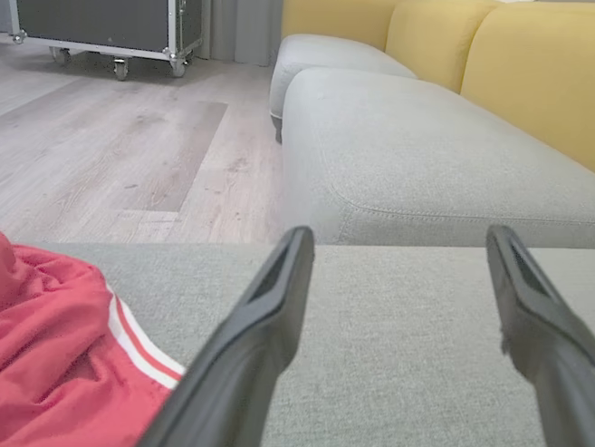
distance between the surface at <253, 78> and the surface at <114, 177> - 174.2 centimetres.
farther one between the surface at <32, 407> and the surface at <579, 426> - The surface at <32, 407>.
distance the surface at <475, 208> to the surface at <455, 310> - 32.7 centimetres.
